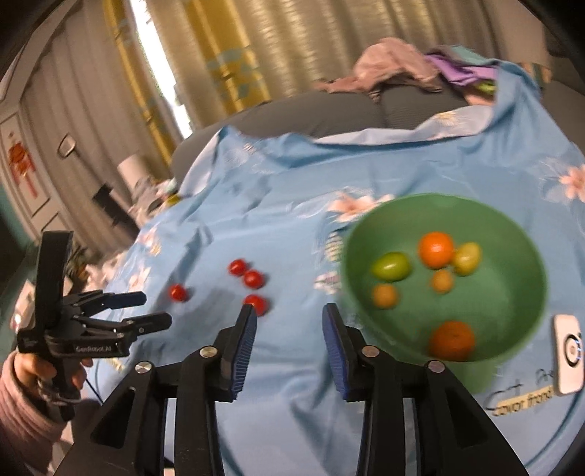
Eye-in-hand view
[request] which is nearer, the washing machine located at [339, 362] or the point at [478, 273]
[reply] This photo doesn't show any washing machine.
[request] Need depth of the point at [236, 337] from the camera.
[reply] 85 mm or so.
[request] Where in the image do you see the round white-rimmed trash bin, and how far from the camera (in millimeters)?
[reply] I can't spot any round white-rimmed trash bin.
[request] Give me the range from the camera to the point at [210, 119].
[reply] I'd estimate 962 mm.
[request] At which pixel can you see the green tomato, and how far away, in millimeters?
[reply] [391, 266], 228 mm
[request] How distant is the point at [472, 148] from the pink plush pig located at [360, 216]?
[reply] This photo doesn't show any pink plush pig.
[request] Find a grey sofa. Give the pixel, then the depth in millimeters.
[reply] [329, 110], 538 mm
